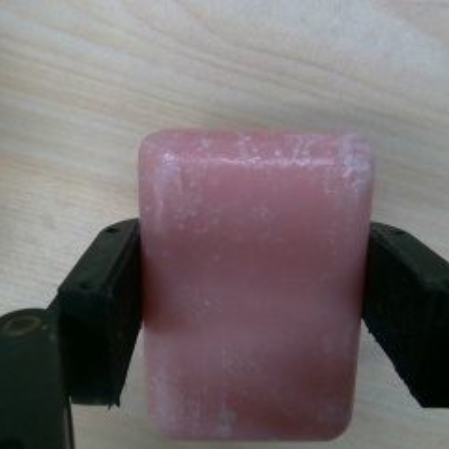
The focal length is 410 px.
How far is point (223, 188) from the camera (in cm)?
7.8
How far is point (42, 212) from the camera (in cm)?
13.6
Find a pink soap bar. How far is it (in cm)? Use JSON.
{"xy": [257, 195], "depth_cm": 7.8}
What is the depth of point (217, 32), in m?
0.121
